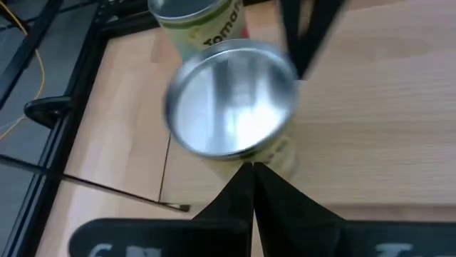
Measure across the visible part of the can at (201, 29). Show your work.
Physical span ≈ 6.2 cm
Opposite edges: (165, 29), (246, 29)
Apparent span = 246 - 165 = 81 px
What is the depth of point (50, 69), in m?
1.998
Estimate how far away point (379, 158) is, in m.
0.172
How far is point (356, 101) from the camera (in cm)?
19.6
